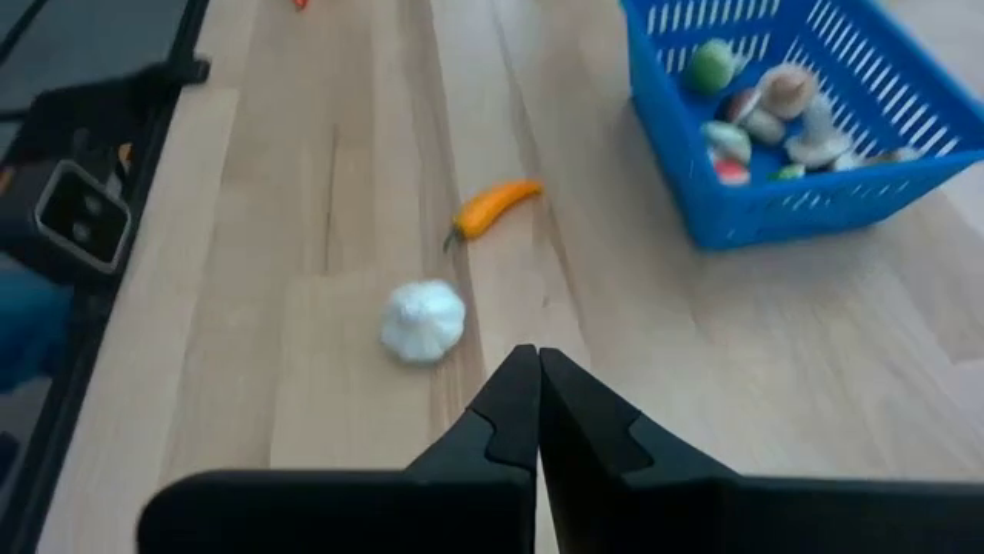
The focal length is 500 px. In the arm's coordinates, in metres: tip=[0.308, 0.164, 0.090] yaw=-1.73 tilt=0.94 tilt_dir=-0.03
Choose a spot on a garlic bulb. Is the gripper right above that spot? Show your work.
Garlic bulb: at (423, 322)
Where the gripper would land: (566, 468)
Error right in the image ≈ -0.053 m
Error up in the image ≈ 0.052 m
Image right, in the arm's axes = (cos(yaw), sin(yaw)) = (cos(-1.73), sin(-1.73)) = (-0.159, -0.987)
Image up, in the arm's axes = (-sin(yaw), cos(yaw)) = (0.987, -0.159)
Move = error right × image right + error up × image up = -0.053 × (-0.159, -0.987) + 0.052 × (0.987, -0.159) = (0.060, 0.044) m
Target = tip + move = (0.308, 0.164) + (0.060, 0.044) = (0.368, 0.208) m
Distance to move = √(0.060² + 0.044²) = 0.074 m
Lined up (within 0.02 m)? 0.074 ≥ 0.02, so no
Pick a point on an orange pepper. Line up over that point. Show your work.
Orange pepper: at (492, 203)
Where the gripper would land: (566, 468)
Error right in the image ≈ -0.027 m
Error up in the image ≈ 0.124 m
Image right, in the arm's axes = (cos(yaw), sin(yaw)) = (cos(-1.73), sin(-1.73)) = (-0.159, -0.987)
Image up, in the arm's axes = (-sin(yaw), cos(yaw)) = (0.987, -0.159)
Move = error right × image right + error up × image up = -0.027 × (-0.159, -0.987) + 0.124 × (0.987, -0.159) = (0.127, 0.007) m
Target = tip + move = (0.308, 0.164) + (0.127, 0.007) = (0.435, 0.171) m
Distance to move = √(0.127² + 0.007²) = 0.127 m
Lined up before moving (within 0.02 m)? 0.127 ≥ 0.02, so no
